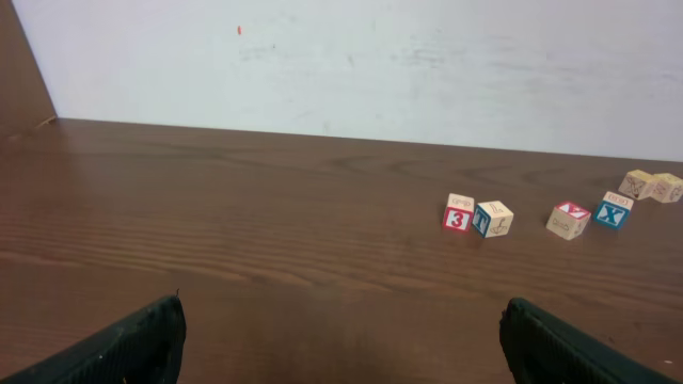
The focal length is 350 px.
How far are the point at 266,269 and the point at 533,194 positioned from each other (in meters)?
0.374

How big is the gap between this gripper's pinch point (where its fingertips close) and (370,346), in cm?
19.8

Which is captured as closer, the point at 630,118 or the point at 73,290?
the point at 73,290

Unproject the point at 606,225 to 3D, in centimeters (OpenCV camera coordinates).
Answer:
(32.5, 4.0, 42.4)

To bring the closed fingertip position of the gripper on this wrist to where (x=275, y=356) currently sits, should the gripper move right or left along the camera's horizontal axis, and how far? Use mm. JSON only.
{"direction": "left", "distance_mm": 50}

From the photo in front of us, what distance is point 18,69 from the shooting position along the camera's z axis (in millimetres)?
547

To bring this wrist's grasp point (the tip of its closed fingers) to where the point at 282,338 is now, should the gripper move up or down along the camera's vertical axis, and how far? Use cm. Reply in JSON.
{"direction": "down", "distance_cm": 8.2}

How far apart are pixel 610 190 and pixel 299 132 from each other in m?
0.489

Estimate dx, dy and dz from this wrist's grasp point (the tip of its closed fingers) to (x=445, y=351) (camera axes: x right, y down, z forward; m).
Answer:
(0.081, 0.091, 0.176)

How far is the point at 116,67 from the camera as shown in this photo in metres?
0.558

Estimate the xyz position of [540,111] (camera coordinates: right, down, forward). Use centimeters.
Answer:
(32.0, -13.3, 56.1)

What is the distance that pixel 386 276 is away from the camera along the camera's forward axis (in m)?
0.337

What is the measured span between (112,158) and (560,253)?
612 mm

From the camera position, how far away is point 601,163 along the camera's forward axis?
0.572 m

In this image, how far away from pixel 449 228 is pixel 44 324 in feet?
1.282

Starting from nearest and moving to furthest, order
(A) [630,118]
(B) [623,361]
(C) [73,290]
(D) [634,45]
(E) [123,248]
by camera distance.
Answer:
1. (B) [623,361]
2. (C) [73,290]
3. (E) [123,248]
4. (D) [634,45]
5. (A) [630,118]

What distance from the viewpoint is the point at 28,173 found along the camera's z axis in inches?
18.45

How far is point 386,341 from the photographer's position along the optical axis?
27.6 centimetres

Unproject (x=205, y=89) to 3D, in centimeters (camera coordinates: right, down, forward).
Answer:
(-22.8, -17.1, 56.8)

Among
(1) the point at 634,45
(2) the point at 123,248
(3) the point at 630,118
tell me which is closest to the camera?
(2) the point at 123,248

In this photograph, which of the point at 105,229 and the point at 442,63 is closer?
the point at 105,229

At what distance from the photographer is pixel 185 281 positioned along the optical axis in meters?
0.319

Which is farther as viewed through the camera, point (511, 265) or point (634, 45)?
point (634, 45)

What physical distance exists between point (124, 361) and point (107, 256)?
33.3cm

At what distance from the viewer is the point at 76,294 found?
29.9 centimetres

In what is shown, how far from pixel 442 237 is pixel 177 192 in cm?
33.4

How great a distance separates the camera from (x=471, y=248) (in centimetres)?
37.8
